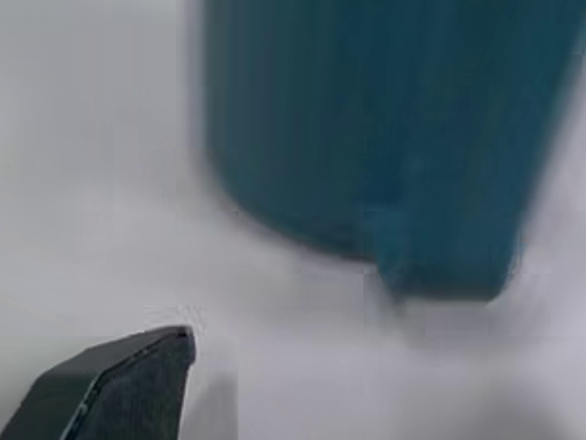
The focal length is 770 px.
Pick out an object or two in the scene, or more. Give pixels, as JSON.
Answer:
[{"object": "handle", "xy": [450, 210]}]

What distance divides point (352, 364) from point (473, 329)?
0.024 meters

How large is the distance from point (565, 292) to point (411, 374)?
0.038 meters

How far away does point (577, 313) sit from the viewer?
0.135 metres

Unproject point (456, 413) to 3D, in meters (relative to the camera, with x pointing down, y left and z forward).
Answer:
(0.030, -0.025, 0.116)

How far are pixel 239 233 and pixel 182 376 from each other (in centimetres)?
5.0

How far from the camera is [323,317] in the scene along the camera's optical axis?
5.10 inches

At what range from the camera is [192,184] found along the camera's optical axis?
0.158 meters

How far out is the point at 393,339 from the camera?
127 mm

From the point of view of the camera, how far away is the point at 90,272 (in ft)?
0.440

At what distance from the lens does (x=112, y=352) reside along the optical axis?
0.278 ft

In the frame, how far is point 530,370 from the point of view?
0.124m

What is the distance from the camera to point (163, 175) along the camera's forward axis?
16.0 cm

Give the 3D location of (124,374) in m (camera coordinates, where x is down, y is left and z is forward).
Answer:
(0.016, 0.017, 0.079)
